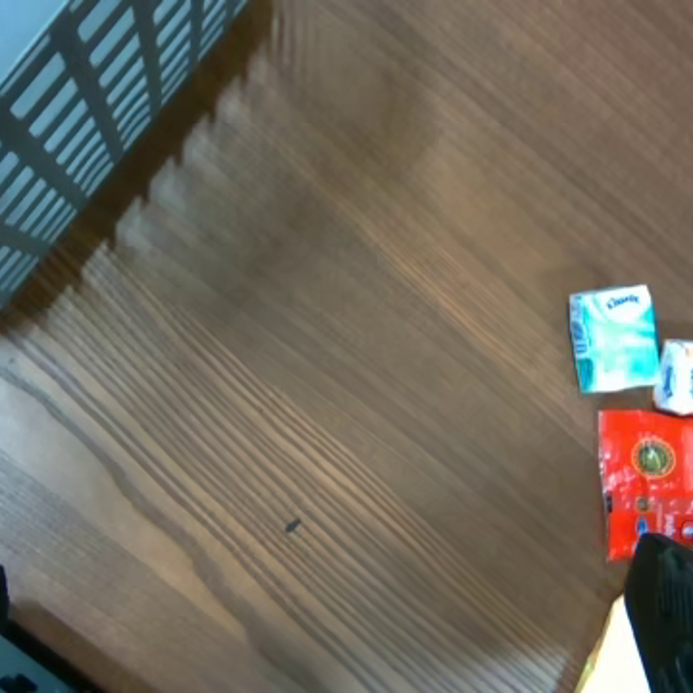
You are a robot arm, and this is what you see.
Query: What gripper opening do I need for the teal pack located at x=613, y=324 in m? Answer in JSON.
Result: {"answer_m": 0.055}
Query: What is the depth value of the teal pack located at x=613, y=324 in m? Answer in JSON.
Result: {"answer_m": 0.438}
